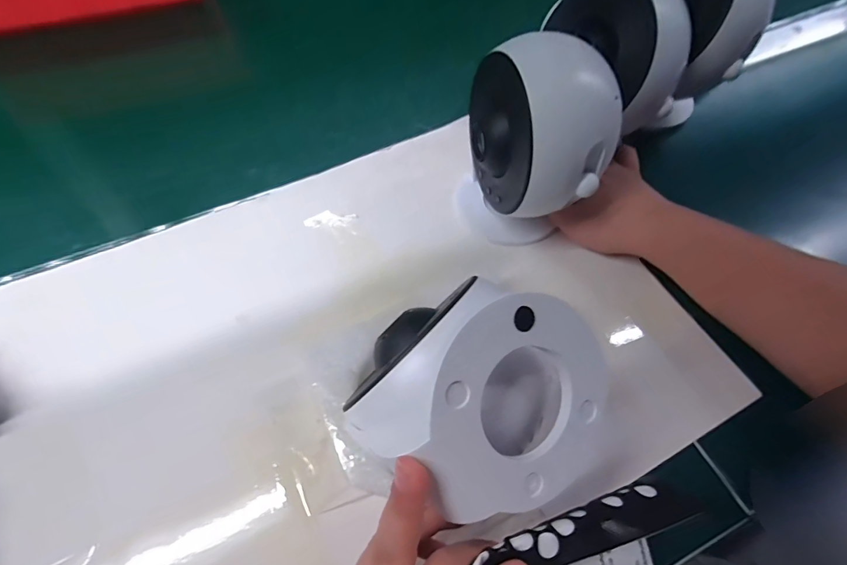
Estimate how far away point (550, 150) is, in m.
0.27
